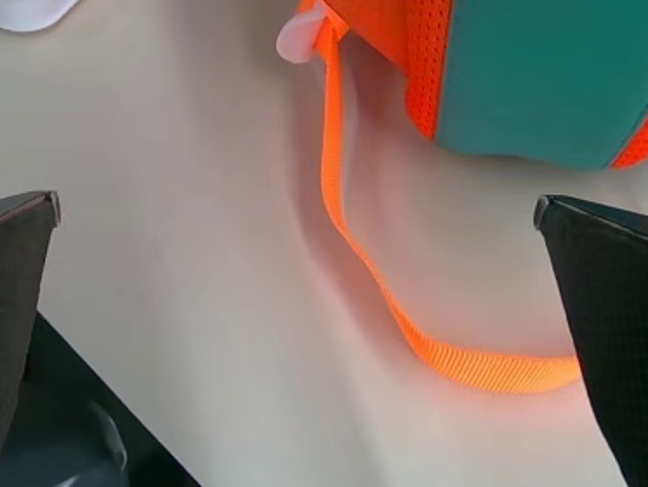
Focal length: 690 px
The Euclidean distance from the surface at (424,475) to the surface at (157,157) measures 0.124 m.
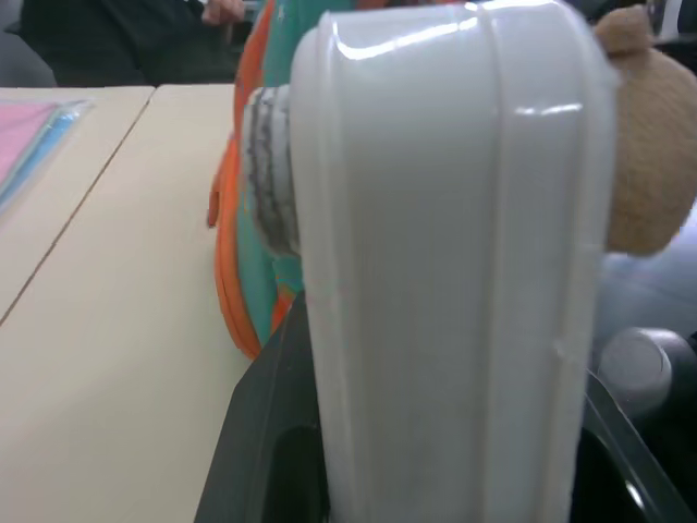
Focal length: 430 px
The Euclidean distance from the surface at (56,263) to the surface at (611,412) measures 0.330 m.
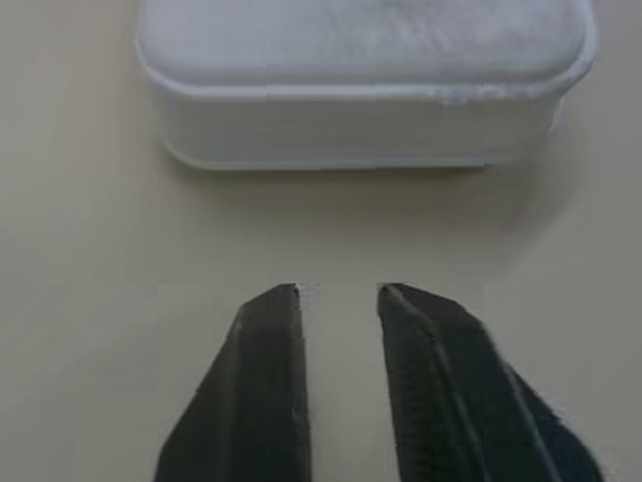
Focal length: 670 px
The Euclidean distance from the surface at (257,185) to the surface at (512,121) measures 0.051 m.
